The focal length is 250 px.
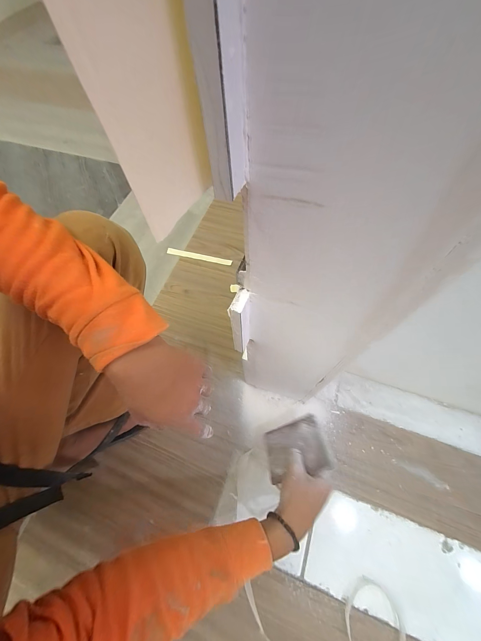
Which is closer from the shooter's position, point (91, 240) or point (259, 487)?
point (91, 240)

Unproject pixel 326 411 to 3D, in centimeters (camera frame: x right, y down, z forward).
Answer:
(18.7, 19.8, 54.0)

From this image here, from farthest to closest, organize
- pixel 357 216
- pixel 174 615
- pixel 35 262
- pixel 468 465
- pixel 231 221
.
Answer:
pixel 231 221
pixel 468 465
pixel 174 615
pixel 35 262
pixel 357 216

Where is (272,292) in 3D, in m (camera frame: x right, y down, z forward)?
(0.025, -0.022, 0.193)

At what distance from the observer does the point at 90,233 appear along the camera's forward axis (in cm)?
28.8

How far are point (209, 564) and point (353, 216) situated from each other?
0.369 m

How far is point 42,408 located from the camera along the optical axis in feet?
1.077

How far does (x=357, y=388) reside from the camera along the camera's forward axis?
21.93 inches

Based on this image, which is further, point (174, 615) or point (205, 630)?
point (205, 630)

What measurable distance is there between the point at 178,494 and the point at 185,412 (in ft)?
1.093

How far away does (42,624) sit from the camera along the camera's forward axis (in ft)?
0.726

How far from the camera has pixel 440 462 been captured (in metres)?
0.489

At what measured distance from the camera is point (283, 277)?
173 millimetres

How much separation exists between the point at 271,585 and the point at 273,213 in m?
0.591

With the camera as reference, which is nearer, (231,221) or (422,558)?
(422,558)

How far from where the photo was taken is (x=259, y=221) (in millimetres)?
135

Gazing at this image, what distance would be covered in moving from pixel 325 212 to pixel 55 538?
703 mm

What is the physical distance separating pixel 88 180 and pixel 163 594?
1211 millimetres

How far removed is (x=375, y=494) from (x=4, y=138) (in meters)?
1.863

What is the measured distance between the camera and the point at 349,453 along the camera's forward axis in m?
0.504

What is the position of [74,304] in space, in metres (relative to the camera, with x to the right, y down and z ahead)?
(-0.150, -0.014, 0.226)

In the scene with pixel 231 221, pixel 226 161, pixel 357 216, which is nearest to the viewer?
pixel 226 161

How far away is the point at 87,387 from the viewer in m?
0.387
